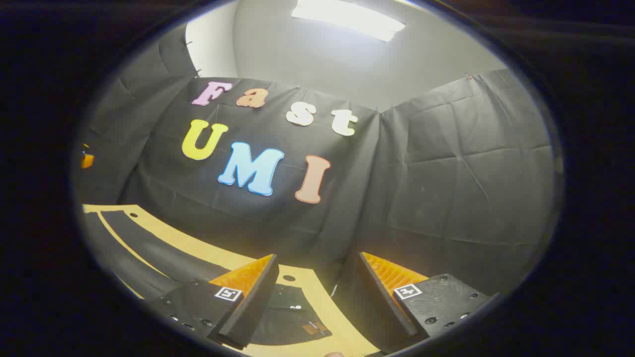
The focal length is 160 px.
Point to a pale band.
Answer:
(188, 240)

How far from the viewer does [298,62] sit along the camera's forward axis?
1.344 meters

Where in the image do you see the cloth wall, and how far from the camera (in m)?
(446,188), 0.559 m

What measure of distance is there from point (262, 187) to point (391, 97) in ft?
5.753

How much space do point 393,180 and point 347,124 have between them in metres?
0.618

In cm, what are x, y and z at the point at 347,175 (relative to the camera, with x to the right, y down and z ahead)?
(19.7, -5.7, 106.6)

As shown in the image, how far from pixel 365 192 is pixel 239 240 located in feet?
2.906

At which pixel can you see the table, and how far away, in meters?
(307, 284), 0.587 meters

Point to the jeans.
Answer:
[293, 317]

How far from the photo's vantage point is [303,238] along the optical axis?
93.3cm

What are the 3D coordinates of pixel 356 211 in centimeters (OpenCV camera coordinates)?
(25.6, 22.1, 102.3)

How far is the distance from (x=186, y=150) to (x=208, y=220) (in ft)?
1.785

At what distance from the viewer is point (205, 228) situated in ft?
2.403

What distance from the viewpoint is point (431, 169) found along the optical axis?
667 millimetres

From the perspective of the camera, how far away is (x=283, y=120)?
103.3 cm

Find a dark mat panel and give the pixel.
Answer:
[148,253]

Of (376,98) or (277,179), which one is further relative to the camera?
(376,98)

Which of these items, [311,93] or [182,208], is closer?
[182,208]

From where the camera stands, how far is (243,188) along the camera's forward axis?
83.8 cm

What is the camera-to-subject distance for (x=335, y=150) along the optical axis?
108.2 centimetres

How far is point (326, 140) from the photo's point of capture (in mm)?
1070
